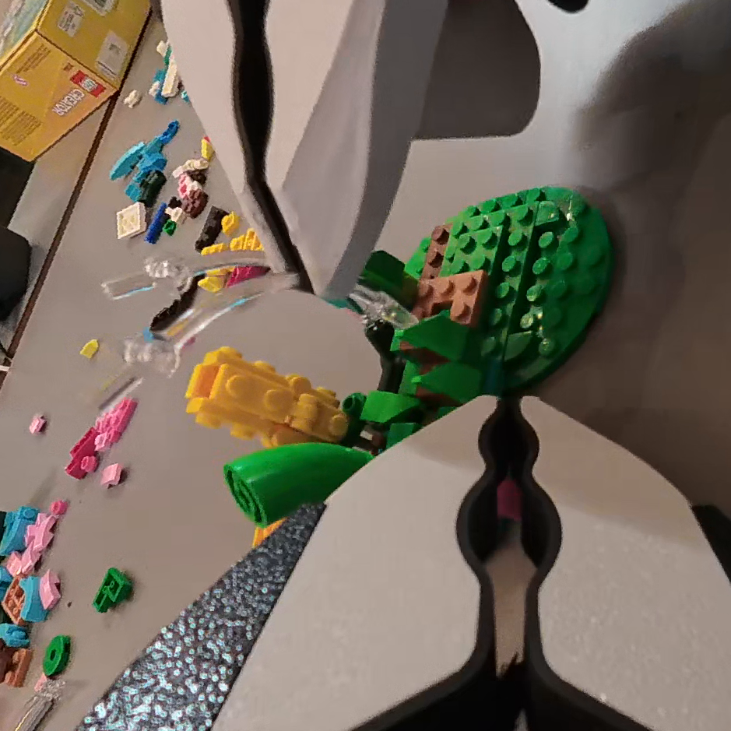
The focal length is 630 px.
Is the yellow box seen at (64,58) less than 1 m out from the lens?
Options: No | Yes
Yes
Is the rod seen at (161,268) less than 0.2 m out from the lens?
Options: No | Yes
No
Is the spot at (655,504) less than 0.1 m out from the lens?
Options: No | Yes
Yes
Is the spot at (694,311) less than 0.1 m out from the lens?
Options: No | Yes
No
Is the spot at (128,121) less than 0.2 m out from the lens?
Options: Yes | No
No
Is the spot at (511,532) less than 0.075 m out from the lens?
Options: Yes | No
No
